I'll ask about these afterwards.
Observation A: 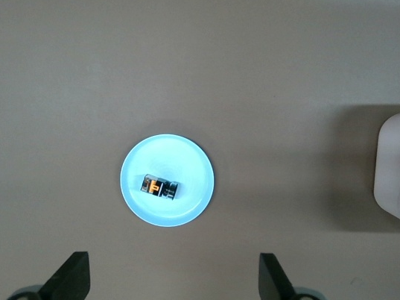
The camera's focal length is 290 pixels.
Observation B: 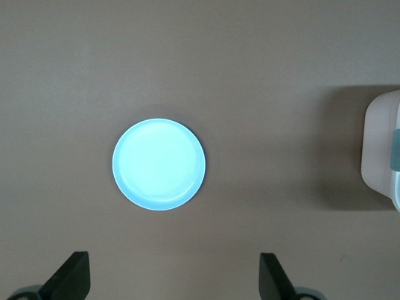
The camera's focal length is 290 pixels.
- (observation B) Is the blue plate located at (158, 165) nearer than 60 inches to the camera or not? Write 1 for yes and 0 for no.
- 1
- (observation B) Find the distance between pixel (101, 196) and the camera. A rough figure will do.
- Looks like 23 inches.
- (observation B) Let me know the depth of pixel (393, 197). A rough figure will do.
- Somewhere near 18 inches.
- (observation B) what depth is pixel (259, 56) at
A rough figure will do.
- It's roughly 23 inches from the lens.
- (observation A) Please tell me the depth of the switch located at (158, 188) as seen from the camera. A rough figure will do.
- 22 inches from the camera.
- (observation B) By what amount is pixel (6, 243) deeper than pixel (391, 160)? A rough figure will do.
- Close to 5 inches.
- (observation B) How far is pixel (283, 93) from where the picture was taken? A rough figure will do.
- Pixel (283, 93) sits about 23 inches away.
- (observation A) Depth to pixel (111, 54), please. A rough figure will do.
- Approximately 22 inches.
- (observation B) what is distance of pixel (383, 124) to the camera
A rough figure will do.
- Roughly 20 inches.
